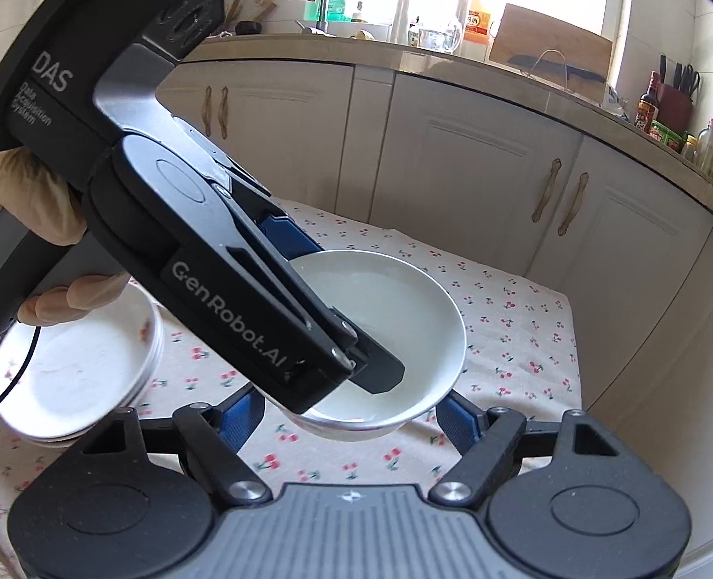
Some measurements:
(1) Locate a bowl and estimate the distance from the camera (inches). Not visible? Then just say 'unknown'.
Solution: 386,306, 7.2 inches
